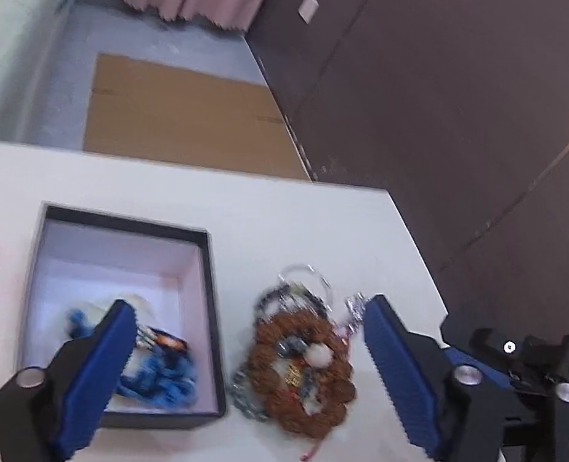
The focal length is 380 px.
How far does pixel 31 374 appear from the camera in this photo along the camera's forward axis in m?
0.068

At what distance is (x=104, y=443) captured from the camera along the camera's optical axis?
178 millimetres

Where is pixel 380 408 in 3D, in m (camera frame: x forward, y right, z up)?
(0.286, 0.082, -0.149)

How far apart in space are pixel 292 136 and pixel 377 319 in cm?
125.2

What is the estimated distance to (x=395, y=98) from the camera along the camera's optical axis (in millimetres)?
904

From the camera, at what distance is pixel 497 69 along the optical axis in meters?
0.652

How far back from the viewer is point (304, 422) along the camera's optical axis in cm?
23.3

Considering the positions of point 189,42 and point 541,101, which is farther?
point 189,42

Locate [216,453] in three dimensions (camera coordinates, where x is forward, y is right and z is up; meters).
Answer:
(0.208, -0.040, -0.143)

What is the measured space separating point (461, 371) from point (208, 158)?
40.60 inches

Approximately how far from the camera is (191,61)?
1.336 metres

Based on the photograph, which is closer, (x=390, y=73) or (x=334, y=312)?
(x=334, y=312)

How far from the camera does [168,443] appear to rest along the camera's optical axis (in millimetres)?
198

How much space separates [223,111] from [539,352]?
1219 mm

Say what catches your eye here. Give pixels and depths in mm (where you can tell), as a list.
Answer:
- brown bead bracelet (304, 379)
- dark wall panel (467, 56): 714 mm
- blue beaded bracelet (159, 373)
- black box (118, 255): 234 mm

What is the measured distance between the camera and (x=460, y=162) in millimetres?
748

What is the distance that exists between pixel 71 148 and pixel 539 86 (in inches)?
42.34

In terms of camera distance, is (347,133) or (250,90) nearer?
(347,133)
